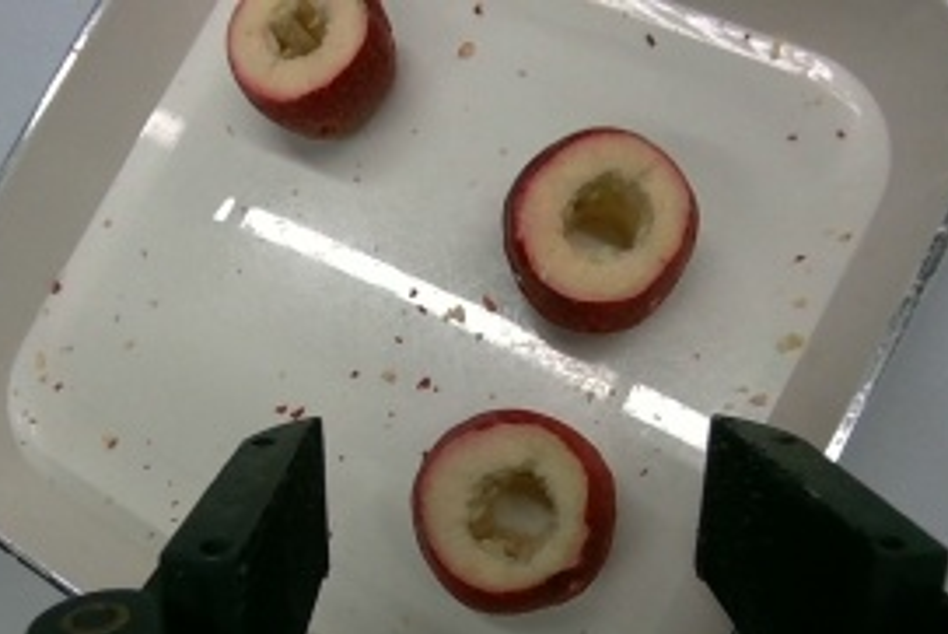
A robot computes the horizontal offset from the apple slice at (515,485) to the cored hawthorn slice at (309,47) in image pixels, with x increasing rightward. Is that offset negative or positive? negative
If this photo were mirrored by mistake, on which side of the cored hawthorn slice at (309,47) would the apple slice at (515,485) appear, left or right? left
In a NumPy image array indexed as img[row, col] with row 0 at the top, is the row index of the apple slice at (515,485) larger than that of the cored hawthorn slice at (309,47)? yes
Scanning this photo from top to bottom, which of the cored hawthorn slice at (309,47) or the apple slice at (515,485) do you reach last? the apple slice
